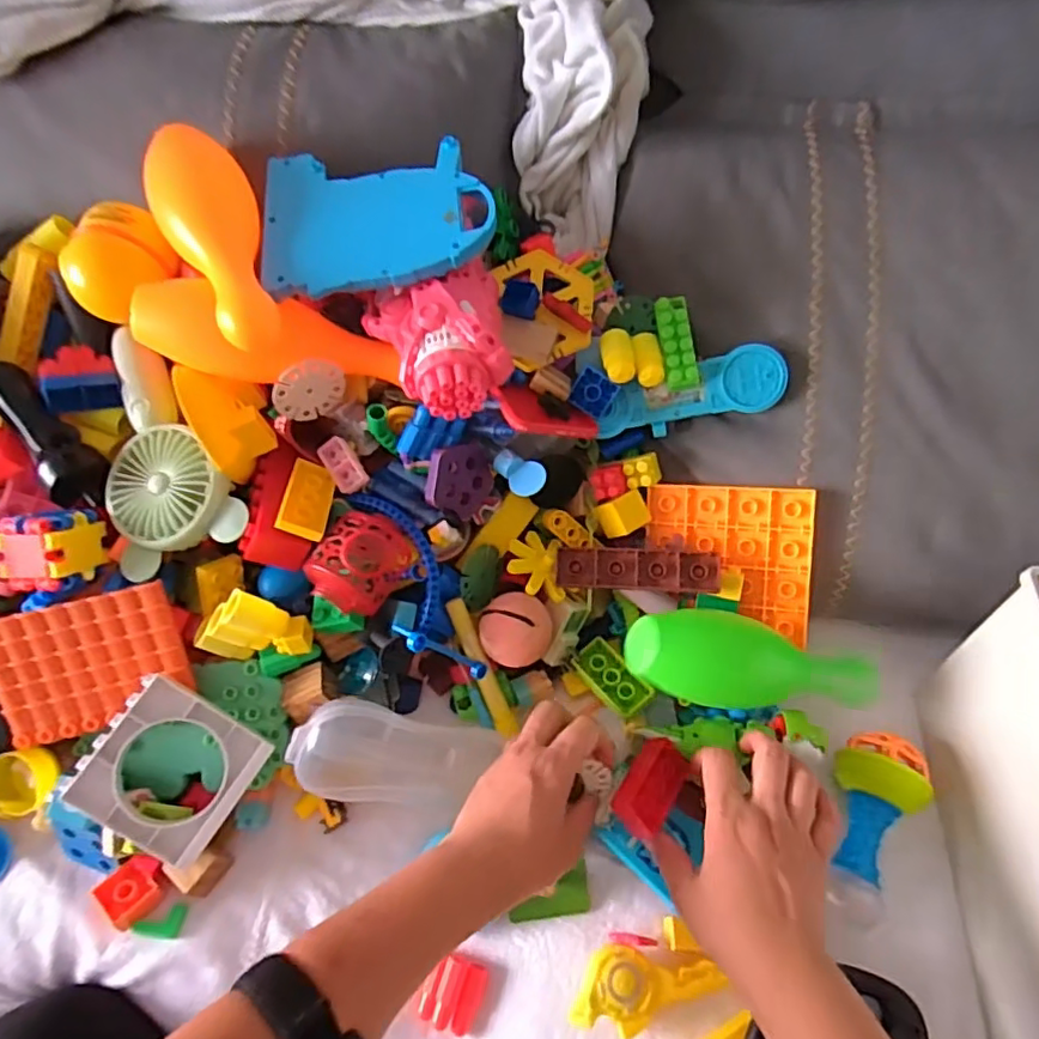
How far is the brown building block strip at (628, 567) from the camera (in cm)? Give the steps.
Edges: (556, 567), (719, 574)
Actual size ≈ 12.9 cm
Apparent size = √((719 − 556)² + (574 − 567)²) = 163 px
Focal length ≈ 680 px
Depth = focal length × actual size / apparent size = 680 × 12.9 / 163 = 53.8 cm
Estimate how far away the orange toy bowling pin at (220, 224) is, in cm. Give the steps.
Edges: (163, 125), (274, 343)
Actual size ≈ 16.2 cm
Apparent size = √((274 − 163)² + (343 − 125)²) = 245 px
Depth = focal length × actual size / apparent size = 680 × 16.2 / 245 = 45.0 cm
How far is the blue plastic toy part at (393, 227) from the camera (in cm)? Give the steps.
Edges: (262, 236), (495, 206)
Actual size ≈ 15.7 cm
Apparent size = √((495 − 262)² + (236 − 206)²) = 235 px
Depth = focal length × actual size / apparent size = 680 × 15.7 / 235 = 45.4 cm
